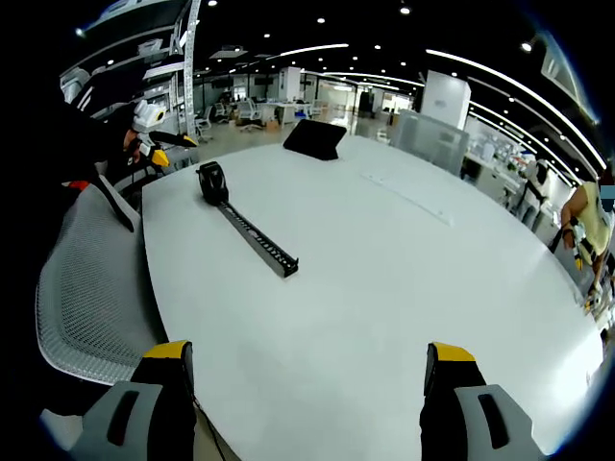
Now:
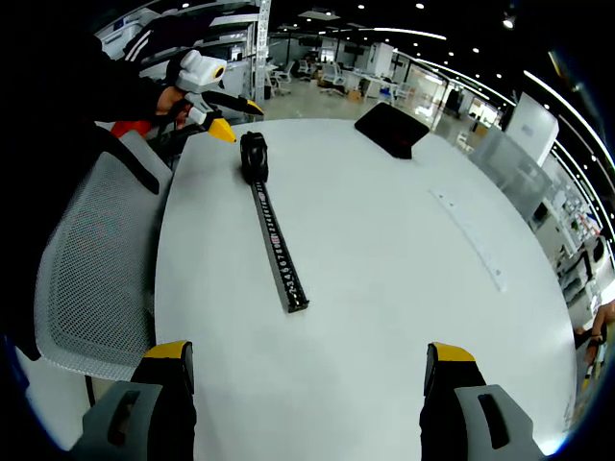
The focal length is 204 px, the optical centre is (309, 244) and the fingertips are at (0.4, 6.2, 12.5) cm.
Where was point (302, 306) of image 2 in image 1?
[293, 268]
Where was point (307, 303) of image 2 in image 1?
[297, 262]
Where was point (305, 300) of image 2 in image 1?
[294, 261]
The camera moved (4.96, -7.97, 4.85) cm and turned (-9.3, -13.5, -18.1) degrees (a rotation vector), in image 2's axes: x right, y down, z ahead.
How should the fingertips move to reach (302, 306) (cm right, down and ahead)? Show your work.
Match in image 1: (293, 268)
Lens distortion: small
Corrected for the turn = (293, 268) rotated by (9.3, 13.5, 18.1) degrees = (339, 237)
Disparity in y = 237 - 306 = -69 px
Pixels from centre = 237 - 244 = -7 px
Depth = (focal length × move down - pixels from centre × move ahead) / disparity = (204 × (-7.97) - (-7) × 4.85) / (-69) = (-1625.88 - (-33.95)) / (-69) = -1591.93 / (-69) = 23.1 cm
Right of the camera ≈ -0.9 cm
Down from the camera ≈ 7.4 cm
From the fingertips = (right, down, depth) - fingertips = (-0.9, 7.4, 23.1) - (0.4, 6.2, 12.5) = (-1.3, 1.2, 10.6) cm
If I closed now, would that point be between the fingertips? no
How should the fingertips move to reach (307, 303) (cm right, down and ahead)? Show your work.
Match in image 1: (297, 262)
Lens distortion: small
Corrected for the turn = (297, 262) rotated by (9.3, 13.5, 18.1) degrees = (345, 232)
Disparity in y = 232 - 303 = -71 px
Pixels from centre = 232 - 244 = -12 px
Depth = (focal length × move down - pixels from centre × move ahead) / disparity = (204 × (-7.97) - (-12) × 4.85) / (-71) = (-1625.88 - (-58.2)) / (-71) = -1567.68 / (-71) = 22.1 cm
Right of the camera ≈ -0.2 cm
Down from the camera ≈ 6.6 cm
From the fingertips = (right, down, depth) - fingertips = (-0.2, 6.6, 22.1) - (0.4, 6.2, 12.5) = (-0.6, 0.4, 9.6) cm
If I closed now, would that point be between the fingertips? no
